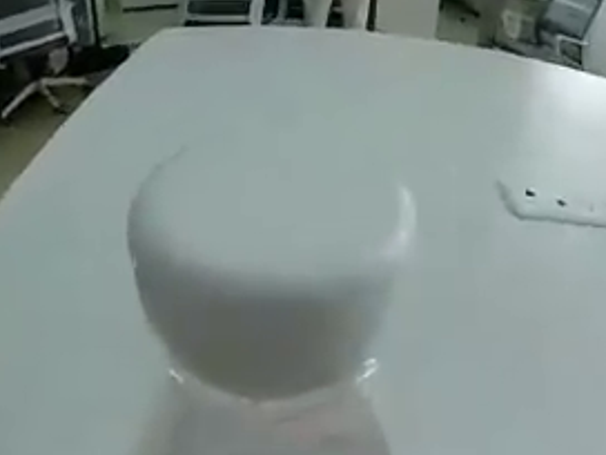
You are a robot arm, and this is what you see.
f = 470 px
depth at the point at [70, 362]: 23.1 cm
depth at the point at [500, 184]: 41.1 cm
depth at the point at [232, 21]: 236.1 cm
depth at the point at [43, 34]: 209.7 cm
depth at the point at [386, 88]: 58.8 cm
